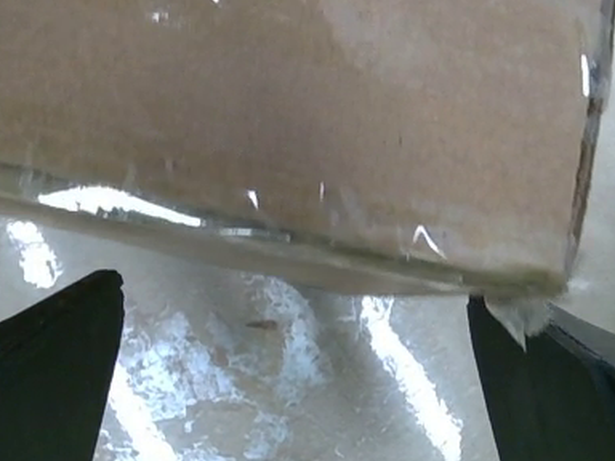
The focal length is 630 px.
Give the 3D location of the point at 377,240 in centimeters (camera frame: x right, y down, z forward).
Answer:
(0.9, 0.1, 7.8)

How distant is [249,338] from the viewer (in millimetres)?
258

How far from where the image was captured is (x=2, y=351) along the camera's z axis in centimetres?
9.5

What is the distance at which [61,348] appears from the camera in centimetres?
11.2

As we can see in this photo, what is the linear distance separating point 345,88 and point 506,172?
23mm

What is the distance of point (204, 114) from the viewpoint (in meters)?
0.08

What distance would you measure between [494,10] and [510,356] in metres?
0.07

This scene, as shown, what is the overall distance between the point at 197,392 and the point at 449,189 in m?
0.20

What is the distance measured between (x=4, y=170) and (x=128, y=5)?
26mm

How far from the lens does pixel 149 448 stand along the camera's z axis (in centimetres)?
25.3

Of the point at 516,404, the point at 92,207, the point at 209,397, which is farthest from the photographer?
the point at 209,397

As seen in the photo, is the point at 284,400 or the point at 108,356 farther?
the point at 284,400

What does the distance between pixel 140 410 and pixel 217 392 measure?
0.103ft

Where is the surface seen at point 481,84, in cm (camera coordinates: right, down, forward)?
(2.2, -1.9, 8.0)

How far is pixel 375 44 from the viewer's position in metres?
0.08

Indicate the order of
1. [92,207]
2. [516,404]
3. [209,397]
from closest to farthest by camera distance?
[92,207] → [516,404] → [209,397]

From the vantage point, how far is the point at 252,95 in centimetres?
7.8

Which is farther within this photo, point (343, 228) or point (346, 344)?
point (346, 344)

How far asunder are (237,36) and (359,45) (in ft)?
0.05

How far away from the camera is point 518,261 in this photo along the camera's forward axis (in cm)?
7.9

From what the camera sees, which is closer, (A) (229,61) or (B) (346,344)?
(A) (229,61)

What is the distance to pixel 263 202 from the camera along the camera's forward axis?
0.08 meters

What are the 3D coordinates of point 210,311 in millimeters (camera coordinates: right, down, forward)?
(-40, 33, 258)
